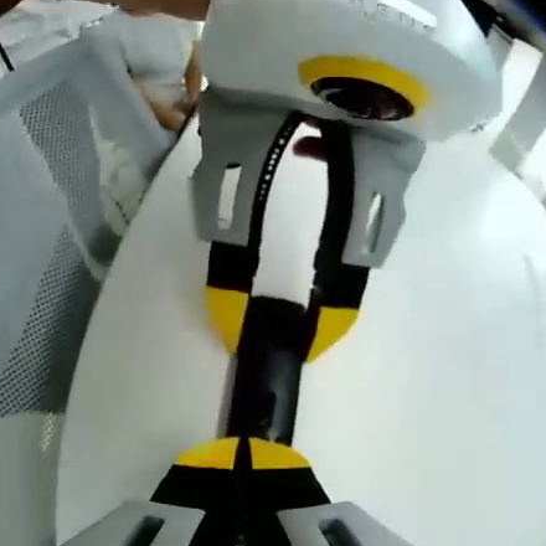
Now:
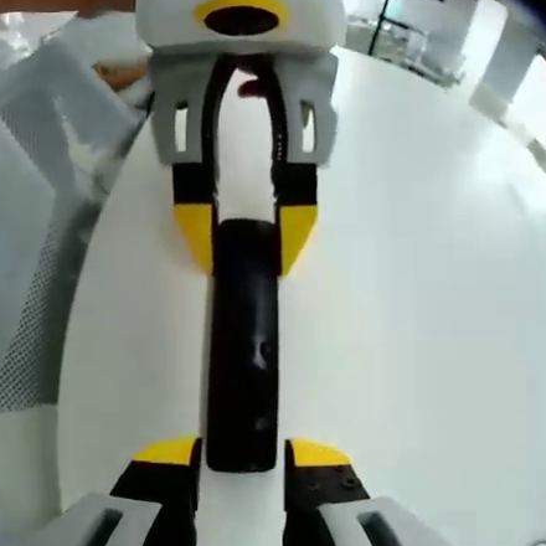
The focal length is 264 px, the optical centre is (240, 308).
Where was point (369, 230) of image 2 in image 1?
[395, 316]
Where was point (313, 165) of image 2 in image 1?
[367, 268]
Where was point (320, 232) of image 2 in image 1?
hidden
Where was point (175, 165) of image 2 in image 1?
[215, 242]
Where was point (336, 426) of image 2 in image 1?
hidden
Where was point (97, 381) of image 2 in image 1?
[101, 440]
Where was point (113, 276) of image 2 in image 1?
[126, 331]
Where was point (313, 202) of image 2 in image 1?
[356, 306]
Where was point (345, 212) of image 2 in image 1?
[376, 294]
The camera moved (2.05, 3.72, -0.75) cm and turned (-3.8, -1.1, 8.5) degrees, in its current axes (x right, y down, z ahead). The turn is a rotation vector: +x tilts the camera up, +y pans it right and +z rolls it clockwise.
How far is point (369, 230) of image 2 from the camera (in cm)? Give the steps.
Match in image 1: (395, 316)
Lens distortion: too large to triangulate
Depth ~ 17.9 cm
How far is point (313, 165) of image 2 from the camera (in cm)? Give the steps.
Match in image 1: (367, 268)
Lens distortion: too large to triangulate
Depth ~ 11.2 cm
